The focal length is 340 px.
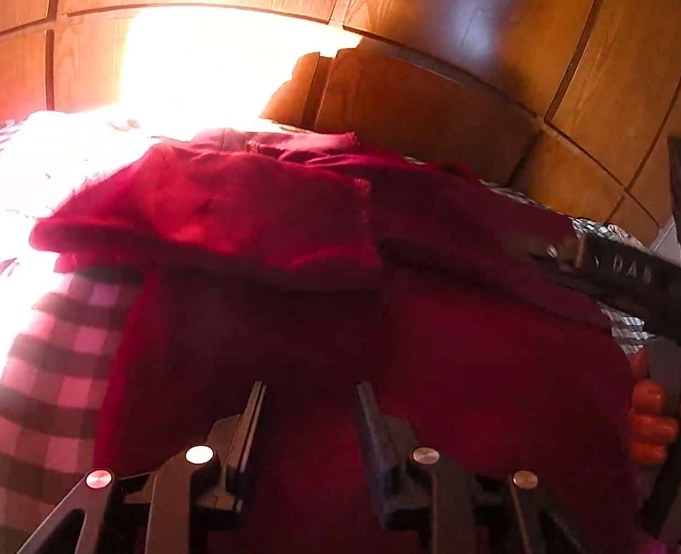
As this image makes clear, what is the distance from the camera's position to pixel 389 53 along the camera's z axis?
363mm

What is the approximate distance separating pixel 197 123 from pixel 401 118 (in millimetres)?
272

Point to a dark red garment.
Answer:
[309,272]

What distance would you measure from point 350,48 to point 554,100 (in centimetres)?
31.7

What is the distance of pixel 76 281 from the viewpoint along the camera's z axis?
0.535 feet

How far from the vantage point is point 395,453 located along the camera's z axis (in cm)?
7.9

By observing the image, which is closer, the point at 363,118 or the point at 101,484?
the point at 101,484

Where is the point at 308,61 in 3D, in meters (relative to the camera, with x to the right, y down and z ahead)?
(-0.032, -0.270, 0.360)

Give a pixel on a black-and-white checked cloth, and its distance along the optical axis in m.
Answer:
[51,382], 0.116 m

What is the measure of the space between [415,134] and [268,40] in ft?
0.76

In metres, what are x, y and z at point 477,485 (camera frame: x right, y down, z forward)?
(0.035, 0.050, 0.067)

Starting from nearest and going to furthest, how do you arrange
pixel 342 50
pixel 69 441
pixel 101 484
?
pixel 101 484
pixel 69 441
pixel 342 50

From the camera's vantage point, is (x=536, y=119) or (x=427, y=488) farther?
(x=536, y=119)

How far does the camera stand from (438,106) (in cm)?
41.1

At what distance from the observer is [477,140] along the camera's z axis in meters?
0.44

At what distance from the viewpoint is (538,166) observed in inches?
18.64

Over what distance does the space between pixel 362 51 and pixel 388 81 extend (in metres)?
0.05

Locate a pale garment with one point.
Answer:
[62, 157]

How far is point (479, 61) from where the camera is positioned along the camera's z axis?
367 mm

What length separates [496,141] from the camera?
1.461 ft
